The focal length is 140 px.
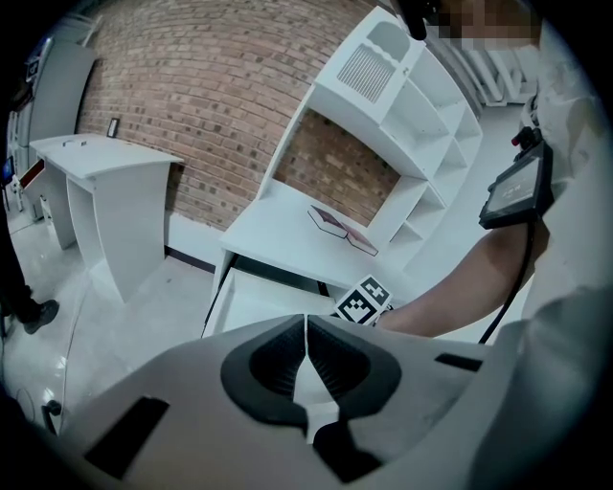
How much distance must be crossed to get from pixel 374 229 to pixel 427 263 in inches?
20.93

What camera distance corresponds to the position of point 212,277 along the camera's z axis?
101.2 cm

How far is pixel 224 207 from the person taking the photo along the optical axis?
85.6cm

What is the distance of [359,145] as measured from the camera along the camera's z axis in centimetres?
75.5

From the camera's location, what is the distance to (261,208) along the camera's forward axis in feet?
1.67

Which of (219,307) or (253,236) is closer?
(219,307)

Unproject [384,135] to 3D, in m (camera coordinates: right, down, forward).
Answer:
(0.349, -0.471, 0.495)

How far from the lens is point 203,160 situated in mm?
690

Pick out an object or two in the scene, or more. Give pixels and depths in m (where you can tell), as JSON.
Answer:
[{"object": "white desk", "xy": [288, 230], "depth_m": 0.467}, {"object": "white stand", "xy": [105, 191]}, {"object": "open book", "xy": [342, 230], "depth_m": 0.690}]

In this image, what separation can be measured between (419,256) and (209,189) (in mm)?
1510

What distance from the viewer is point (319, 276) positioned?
0.34m

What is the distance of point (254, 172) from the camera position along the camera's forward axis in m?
0.78

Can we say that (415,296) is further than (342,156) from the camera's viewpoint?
No

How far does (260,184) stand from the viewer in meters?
0.82

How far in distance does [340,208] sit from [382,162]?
1.392ft

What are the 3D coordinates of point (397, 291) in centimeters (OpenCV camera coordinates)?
(37.1, 19.2, 50.6)

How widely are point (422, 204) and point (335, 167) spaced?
27.09 inches

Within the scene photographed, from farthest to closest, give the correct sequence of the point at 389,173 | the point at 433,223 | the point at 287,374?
the point at 389,173, the point at 433,223, the point at 287,374
